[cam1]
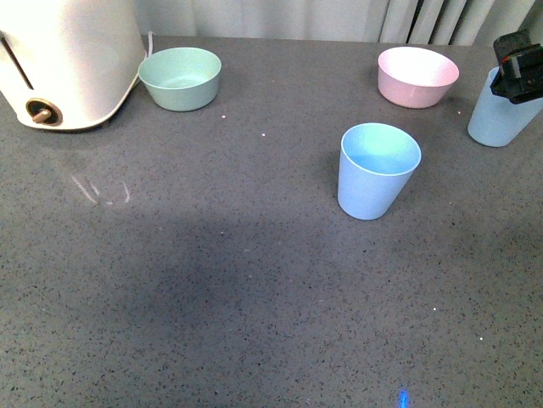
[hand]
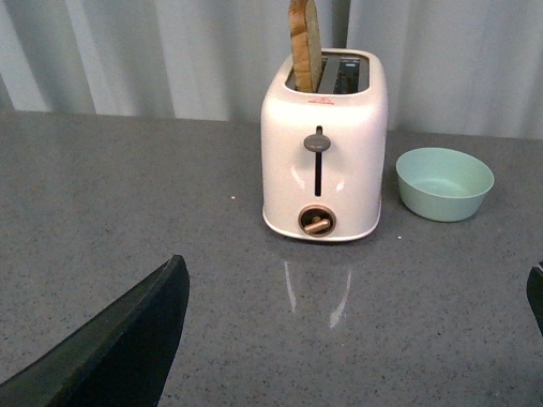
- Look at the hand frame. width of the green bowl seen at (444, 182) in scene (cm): 11
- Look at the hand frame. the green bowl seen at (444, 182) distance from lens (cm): 58
